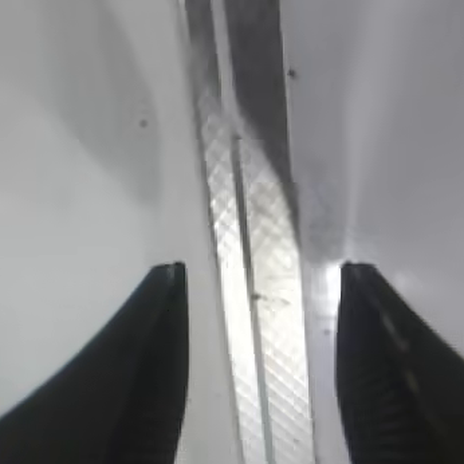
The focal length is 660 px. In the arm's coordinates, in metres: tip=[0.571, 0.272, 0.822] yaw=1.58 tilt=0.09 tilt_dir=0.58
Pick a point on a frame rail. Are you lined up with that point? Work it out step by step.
Frame rail: at (251, 176)
Going straight down, the gripper lands at: (258, 253)
Offset right in the picture ≈ -0.002 m
Offset up in the picture ≈ 0.019 m
Picture right, in the arm's axes = (cos(yaw), sin(yaw)) = (cos(1.58), sin(1.58)) = (-0.009, 1.000)
Picture up, in the arm's axes = (-sin(yaw), cos(yaw)) = (-1.000, -0.009)
Move = offset right × picture right + offset up × picture up = -0.002 × (-0.009, 1.000) + 0.019 × (-1.000, -0.009) = (-0.019, -0.002) m
Target = tip + move = (0.571, 0.272) + (-0.019, -0.002) = (0.552, 0.270) m
Distance to move = √((-0.019)² + (-0.002)²) = 0.019 m
Lined up (within 0.02 m)? 0.019 < 0.02, so yes
